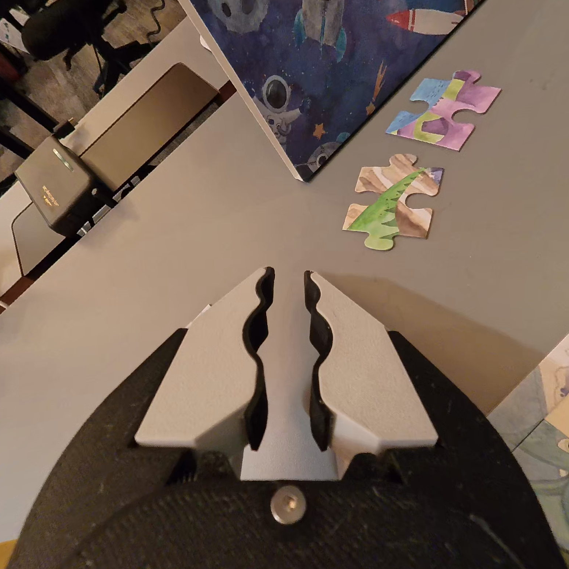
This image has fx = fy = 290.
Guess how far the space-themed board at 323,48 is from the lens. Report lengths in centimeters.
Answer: 16.9
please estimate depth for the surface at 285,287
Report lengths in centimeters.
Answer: 17.8
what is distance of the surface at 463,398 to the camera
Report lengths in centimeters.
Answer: 7.0
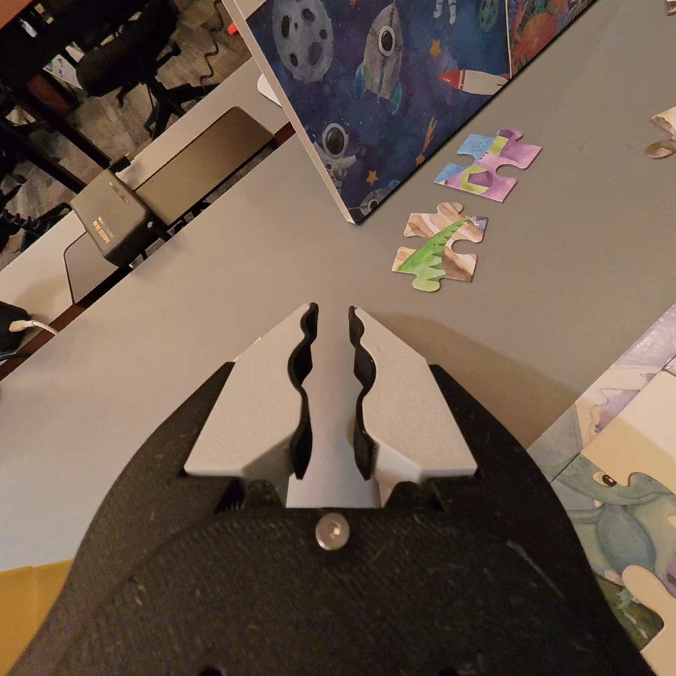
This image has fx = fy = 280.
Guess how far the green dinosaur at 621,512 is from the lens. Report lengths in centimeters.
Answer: 10.9
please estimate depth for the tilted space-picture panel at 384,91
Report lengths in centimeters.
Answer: 16.3
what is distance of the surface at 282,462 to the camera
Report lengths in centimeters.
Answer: 6.8
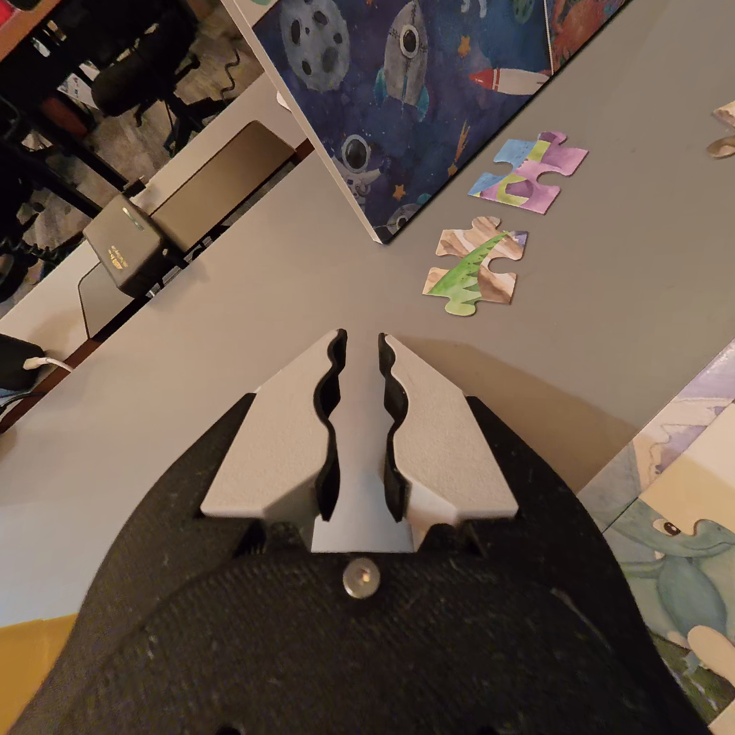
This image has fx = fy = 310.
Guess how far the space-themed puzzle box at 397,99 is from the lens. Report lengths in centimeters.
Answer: 15.9
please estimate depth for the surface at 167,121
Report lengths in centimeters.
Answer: 218.1
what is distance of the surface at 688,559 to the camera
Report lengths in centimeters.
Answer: 10.5
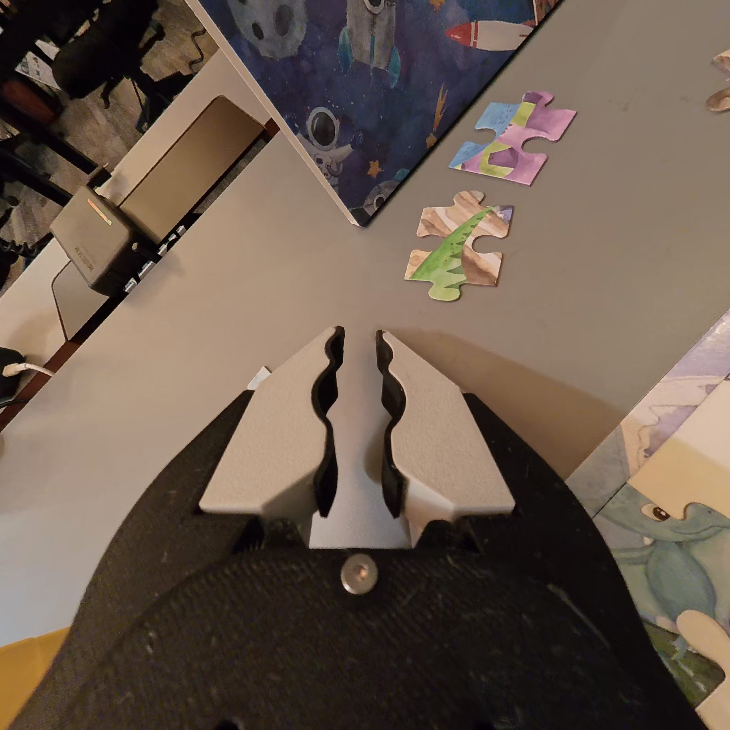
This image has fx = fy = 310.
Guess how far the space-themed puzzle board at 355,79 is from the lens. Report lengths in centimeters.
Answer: 14.4
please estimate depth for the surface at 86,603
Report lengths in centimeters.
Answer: 5.1
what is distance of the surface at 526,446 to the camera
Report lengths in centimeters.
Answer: 7.8
